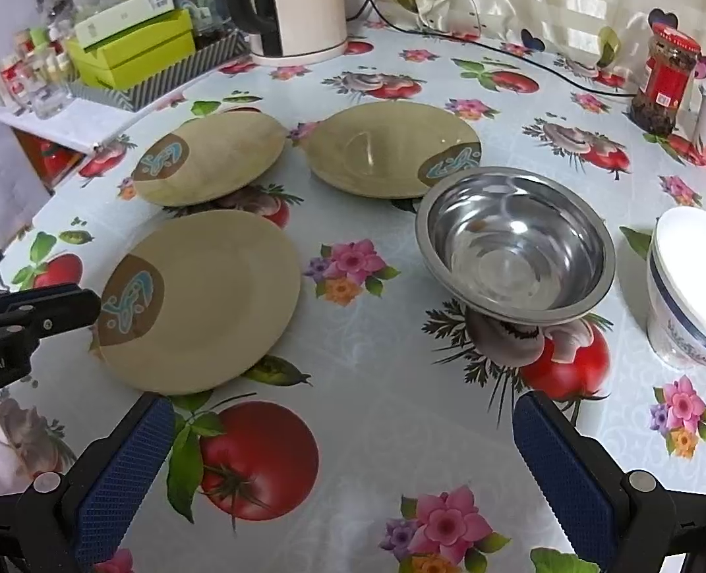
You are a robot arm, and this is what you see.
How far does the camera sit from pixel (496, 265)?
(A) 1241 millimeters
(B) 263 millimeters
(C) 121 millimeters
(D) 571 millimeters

(B) 263 millimeters

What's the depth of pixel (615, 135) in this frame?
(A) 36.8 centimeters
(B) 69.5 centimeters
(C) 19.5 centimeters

(A) 36.8 centimeters

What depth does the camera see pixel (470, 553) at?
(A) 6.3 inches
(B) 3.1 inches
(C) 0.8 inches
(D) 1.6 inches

(A) 6.3 inches

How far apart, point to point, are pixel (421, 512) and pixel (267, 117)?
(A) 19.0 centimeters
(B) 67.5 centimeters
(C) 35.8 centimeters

(C) 35.8 centimeters

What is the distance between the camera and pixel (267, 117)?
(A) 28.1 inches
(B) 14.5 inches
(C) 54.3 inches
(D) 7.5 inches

(B) 14.5 inches

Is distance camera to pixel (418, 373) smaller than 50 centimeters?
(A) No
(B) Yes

(B) Yes

